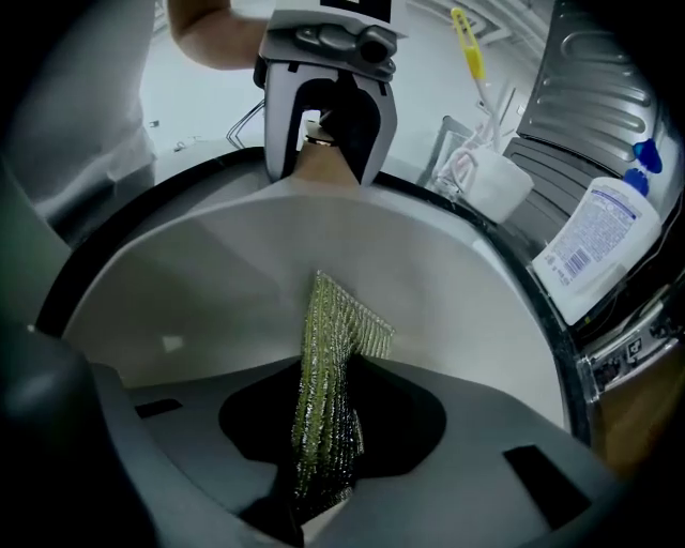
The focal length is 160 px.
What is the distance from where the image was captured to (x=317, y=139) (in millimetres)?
116

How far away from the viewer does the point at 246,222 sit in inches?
3.00

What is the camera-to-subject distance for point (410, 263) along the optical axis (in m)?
0.117

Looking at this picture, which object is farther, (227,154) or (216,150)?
(216,150)

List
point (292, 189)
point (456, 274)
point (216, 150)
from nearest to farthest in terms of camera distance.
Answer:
point (292, 189) → point (456, 274) → point (216, 150)

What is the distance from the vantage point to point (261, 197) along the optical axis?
77 millimetres

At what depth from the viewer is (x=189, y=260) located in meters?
0.066

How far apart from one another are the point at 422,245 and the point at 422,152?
0.462 metres

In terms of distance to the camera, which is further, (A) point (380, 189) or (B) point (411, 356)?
(A) point (380, 189)

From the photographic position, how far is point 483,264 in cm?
10.5

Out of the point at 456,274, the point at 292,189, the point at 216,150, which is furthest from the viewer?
the point at 216,150

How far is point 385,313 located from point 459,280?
0.066 metres

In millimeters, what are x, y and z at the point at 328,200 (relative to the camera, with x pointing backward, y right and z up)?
(-95, -7, 46)

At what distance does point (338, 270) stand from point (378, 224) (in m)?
0.043

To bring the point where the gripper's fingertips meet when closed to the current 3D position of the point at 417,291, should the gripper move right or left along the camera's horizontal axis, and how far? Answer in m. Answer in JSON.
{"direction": "right", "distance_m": 0.070}

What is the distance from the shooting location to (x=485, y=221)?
17.7 centimetres

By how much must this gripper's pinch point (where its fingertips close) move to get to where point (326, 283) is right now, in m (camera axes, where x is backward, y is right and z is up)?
(-0.017, -0.003, 0.046)

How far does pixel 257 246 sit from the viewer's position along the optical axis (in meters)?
0.087

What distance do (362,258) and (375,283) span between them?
2.2 centimetres

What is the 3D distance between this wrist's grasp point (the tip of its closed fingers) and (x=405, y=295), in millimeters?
72

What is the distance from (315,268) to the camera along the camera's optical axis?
12.0 centimetres

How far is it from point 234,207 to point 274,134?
61 mm

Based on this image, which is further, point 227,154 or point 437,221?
point 437,221

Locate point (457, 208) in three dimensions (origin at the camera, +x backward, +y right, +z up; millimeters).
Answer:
(-177, 155, 87)

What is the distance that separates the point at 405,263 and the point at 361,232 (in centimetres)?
4.1

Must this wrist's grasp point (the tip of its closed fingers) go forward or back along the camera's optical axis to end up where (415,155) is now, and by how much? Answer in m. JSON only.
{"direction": "forward", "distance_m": 0.276}

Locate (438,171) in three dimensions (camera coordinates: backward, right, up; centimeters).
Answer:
(-27.0, 20.2, 21.2)
